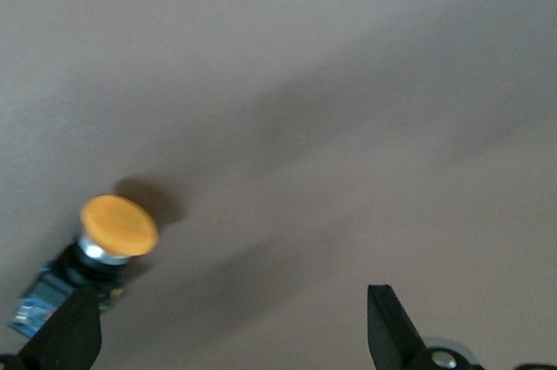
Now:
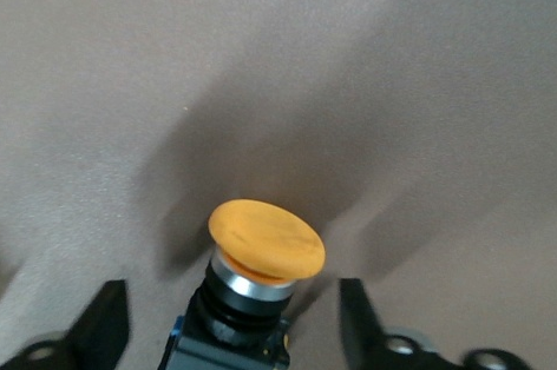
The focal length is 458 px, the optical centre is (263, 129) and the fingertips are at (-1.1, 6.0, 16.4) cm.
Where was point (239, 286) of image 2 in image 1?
[92, 252]
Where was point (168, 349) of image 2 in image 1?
[35, 279]
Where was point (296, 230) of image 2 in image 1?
[139, 225]
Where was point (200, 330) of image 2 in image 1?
[60, 272]
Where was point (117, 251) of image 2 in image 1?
[21, 206]
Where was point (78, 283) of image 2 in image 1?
out of view
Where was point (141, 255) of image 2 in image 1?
[36, 211]
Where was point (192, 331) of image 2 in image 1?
[55, 271]
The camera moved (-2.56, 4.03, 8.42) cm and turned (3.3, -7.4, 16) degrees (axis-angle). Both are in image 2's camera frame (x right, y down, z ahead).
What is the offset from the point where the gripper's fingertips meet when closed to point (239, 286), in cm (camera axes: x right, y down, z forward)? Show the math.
Match in image 1: (92, 252)
Lens distortion: small
With the camera's turn undone = (92, 252) rotated by (-3.3, 7.4, -16) degrees = (196, 310)
Disparity in x = 196 − 239 = -43 px
Pixels from centre = 196 − 263 = -67 px
Depth = (focal length × move right − pixels from centre × move ahead) ÷ disparity = (458 × (-2.56) − (-67) × 8.42) ÷ (-43) = (-1172.48 − (-564.14)) ÷ (-43) = -608.34 ÷ (-43) = 14.1 cm
Right of the camera = (x − centre x) × depth ÷ focal length = (239 − 263) × 14.1 ÷ 458 = -0.7 cm
Down from the camera = (y − centre y) × depth ÷ focal length = (286 − 129) × 14.1 ÷ 458 = 4.8 cm
Offset = (right, down, depth) − fingertips = (-0.7, 4.8, 14.1) − (-1.1, 6.0, 16.4) = (0.4, -1.2, -2.3) cm
Would the fingertips close on that exact spot? maybe
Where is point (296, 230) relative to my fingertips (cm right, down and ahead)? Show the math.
Match in image 1: (139, 225)
Lens distortion: small
With the camera's turn undone = (139, 225) rotated by (-3.3, 7.4, -16) degrees = (233, 272)
Disparity in x = 233 − 296 = -63 px
Pixels from centre = 233 − 263 = -30 px
Depth = (focal length × move right − pixels from centre × move ahead) ÷ disparity = (458 × (-2.56) − (-30) × 8.42) ÷ (-63) = (-1172.48 − (-252.6)) ÷ (-63) = -919.88 ÷ (-63) = 14.6 cm
Right of the camera = (x − centre x) × depth ÷ focal length = (296 − 263) × 14.6 ÷ 458 = 1.1 cm
Down from the camera = (y − centre y) × depth ÷ focal length = (230 − 129) × 14.6 ÷ 458 = 3.2 cm
Offset = (right, down, depth) − fingertips = (1.1, 3.2, 14.6) − (-1.1, 6.0, 16.4) = (2.2, -2.8, -1.8) cm
Would the fingertips close on that exact spot? no
